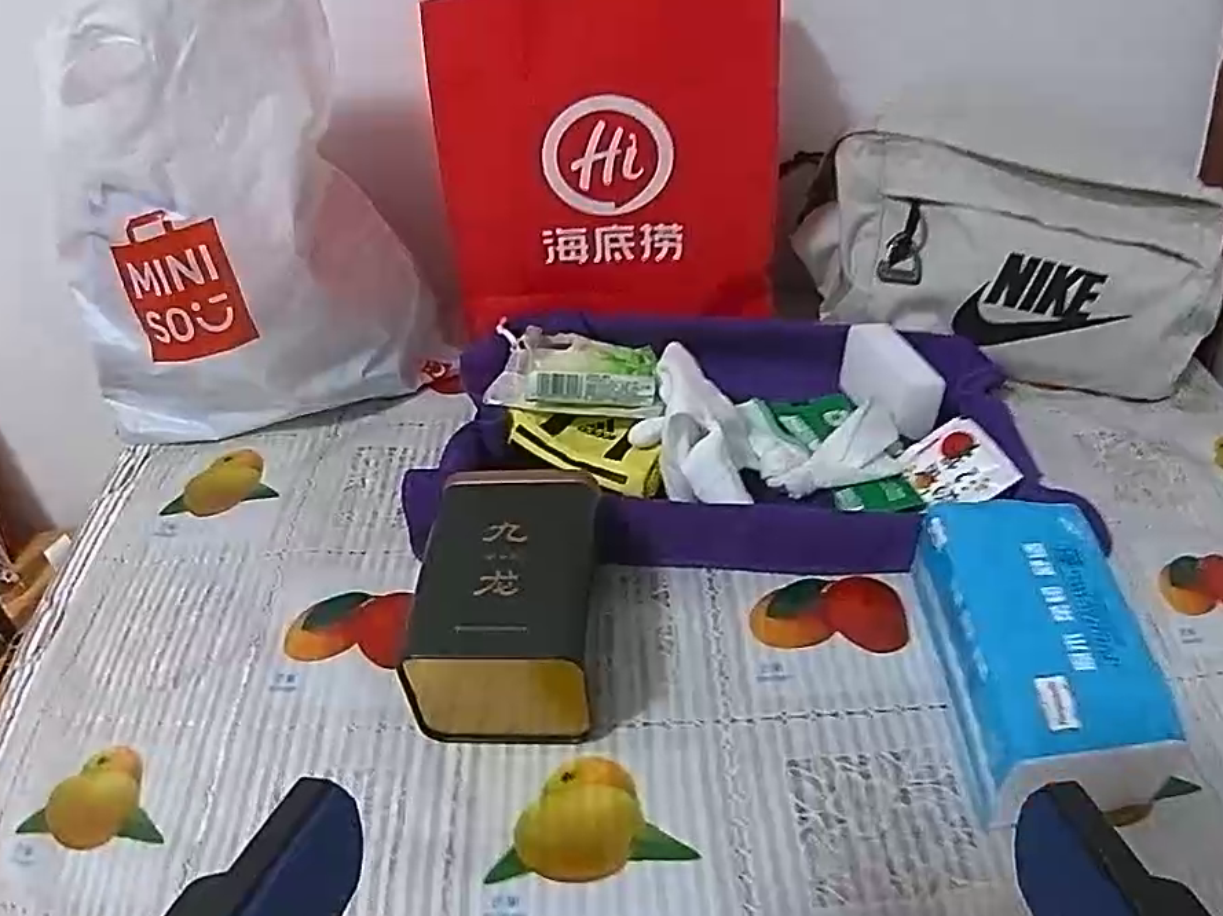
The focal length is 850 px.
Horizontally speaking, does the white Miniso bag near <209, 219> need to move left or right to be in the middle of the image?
Right.

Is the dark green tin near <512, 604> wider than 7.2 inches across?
No.

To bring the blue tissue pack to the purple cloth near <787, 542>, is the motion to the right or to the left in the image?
Left.

